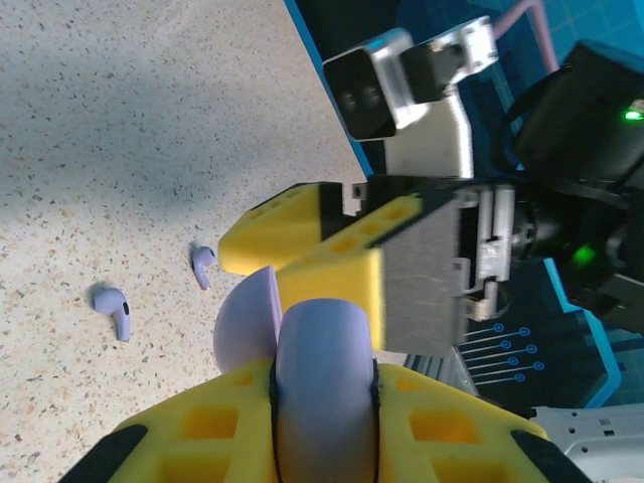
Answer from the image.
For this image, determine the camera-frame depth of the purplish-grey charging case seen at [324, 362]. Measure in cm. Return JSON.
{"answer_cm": 7.2}
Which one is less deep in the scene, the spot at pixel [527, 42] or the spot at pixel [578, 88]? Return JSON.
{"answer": "spot at pixel [578, 88]"}
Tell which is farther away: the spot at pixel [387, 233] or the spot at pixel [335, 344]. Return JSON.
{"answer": "spot at pixel [387, 233]"}
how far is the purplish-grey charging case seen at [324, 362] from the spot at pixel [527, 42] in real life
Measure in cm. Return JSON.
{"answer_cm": 64.6}
